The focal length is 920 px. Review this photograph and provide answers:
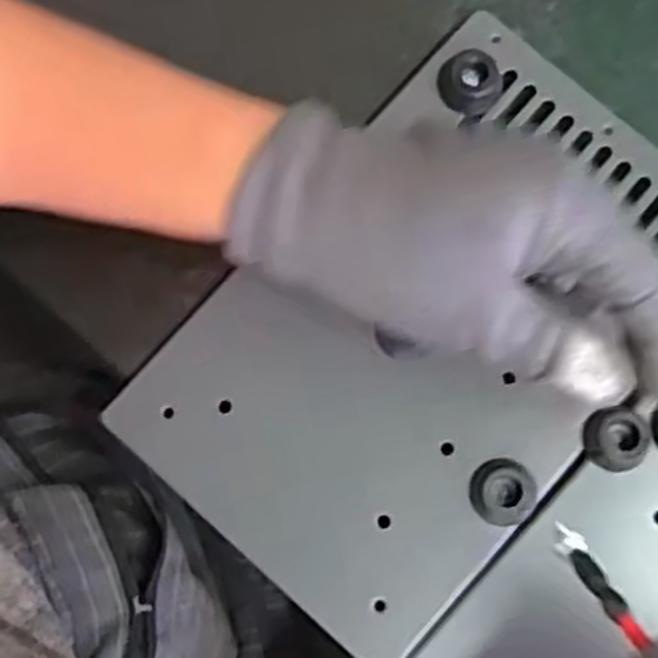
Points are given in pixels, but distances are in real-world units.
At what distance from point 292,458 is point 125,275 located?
0.10m

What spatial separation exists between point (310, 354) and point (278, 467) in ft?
0.15

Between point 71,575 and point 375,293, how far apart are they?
8.42 inches

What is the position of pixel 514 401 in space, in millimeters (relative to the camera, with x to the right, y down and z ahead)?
(72, 28, 353)

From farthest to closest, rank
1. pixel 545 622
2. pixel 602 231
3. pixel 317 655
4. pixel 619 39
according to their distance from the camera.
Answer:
pixel 317 655 > pixel 619 39 > pixel 545 622 > pixel 602 231

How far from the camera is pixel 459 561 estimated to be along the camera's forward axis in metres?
0.34

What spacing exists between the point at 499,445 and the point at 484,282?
10.1cm

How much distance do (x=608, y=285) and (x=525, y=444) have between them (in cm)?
9.4

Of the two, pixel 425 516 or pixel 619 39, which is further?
pixel 619 39

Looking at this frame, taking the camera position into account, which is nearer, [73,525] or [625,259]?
[625,259]

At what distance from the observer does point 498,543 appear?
1.123 feet

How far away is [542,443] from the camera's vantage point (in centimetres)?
35.0

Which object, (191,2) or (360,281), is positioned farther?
(191,2)

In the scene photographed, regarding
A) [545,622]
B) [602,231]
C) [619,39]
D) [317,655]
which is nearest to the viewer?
[602,231]

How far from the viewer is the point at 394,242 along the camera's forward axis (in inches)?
10.83

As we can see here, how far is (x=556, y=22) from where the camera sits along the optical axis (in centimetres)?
39.9

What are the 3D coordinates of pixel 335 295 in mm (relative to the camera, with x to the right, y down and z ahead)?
(2, -10, 285)

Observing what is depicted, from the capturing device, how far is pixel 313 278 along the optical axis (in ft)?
0.94

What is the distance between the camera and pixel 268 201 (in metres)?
0.28

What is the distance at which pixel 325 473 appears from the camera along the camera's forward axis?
1.165 ft

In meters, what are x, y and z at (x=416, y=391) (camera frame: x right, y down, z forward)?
(0.034, 0.025, 0.357)

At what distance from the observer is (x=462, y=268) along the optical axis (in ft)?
0.89

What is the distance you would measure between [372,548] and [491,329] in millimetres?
116
